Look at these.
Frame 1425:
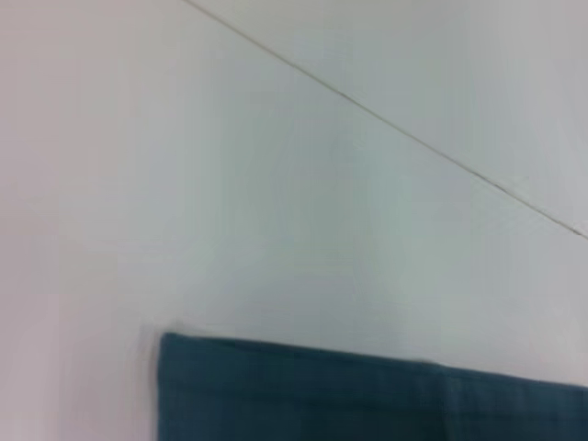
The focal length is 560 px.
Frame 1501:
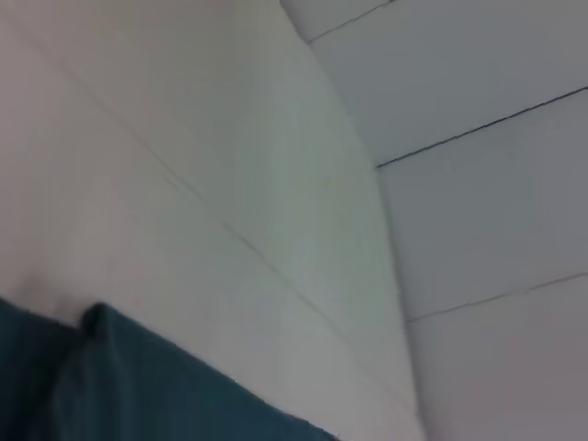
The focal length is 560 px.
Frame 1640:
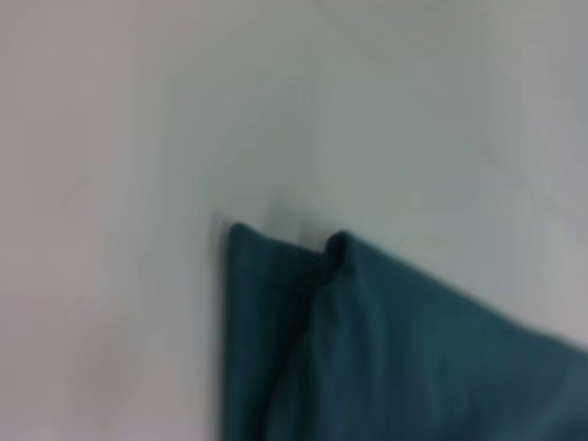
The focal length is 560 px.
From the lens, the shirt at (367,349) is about 261mm away.
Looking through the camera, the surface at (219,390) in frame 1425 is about 243mm away.
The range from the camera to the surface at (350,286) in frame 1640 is 266mm.
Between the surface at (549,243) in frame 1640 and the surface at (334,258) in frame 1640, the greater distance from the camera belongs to the surface at (549,243) in frame 1640.
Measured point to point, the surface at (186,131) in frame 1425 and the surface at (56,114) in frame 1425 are 63mm apart.
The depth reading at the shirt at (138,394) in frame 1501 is 284mm.
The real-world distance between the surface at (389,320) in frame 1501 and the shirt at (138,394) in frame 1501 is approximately 749mm.
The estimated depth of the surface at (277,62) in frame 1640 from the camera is 316mm.
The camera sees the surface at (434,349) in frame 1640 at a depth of 300mm.
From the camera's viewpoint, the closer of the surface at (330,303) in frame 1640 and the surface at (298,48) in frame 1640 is the surface at (330,303) in frame 1640.
